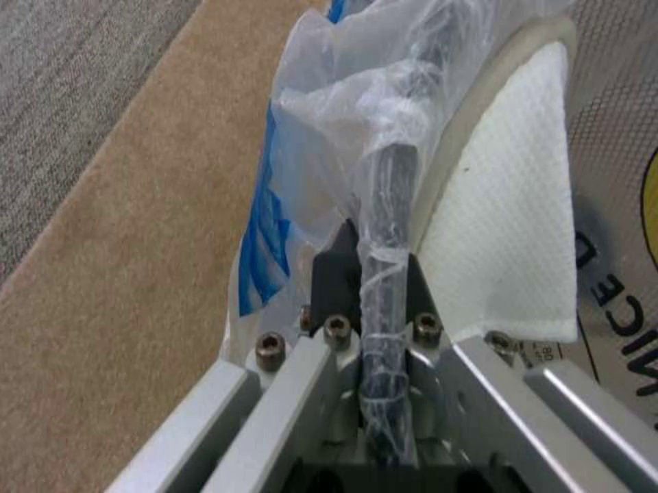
1. What's the distance to point (436, 282) from the camera position?
a. 74 millimetres
b. 34 millimetres
c. 15 millimetres
d. 163 millimetres
d
2. Given point (140, 300) and the slipper at (506, 233), return the one farther from the camera.
a. point (140, 300)
b. the slipper at (506, 233)
a
3. What's the distance between point (168, 339) and the slipper at (506, 233)?
a. 451 millimetres
b. 315 millimetres
b
4. How far away from the viewer does point (159, 461) sit?
a. 110 millimetres
b. 60 millimetres
b
5. Based on this photo, what's the distance between point (140, 300) and point (140, 283), in mm?
15 millimetres
